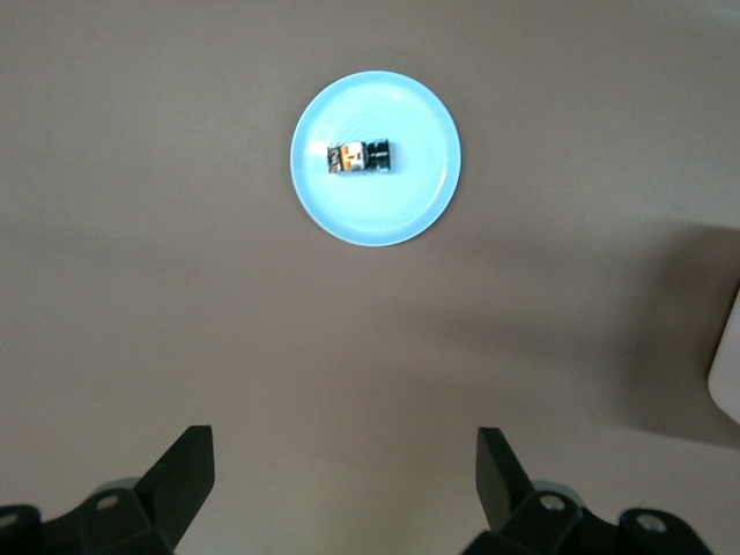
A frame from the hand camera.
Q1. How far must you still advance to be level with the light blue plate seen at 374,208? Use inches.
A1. 14.2 in ahead.

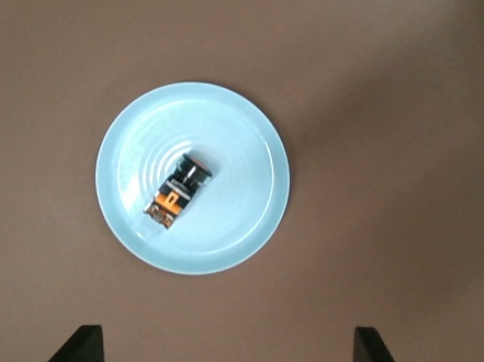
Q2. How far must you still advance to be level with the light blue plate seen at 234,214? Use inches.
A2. 10.5 in ahead.

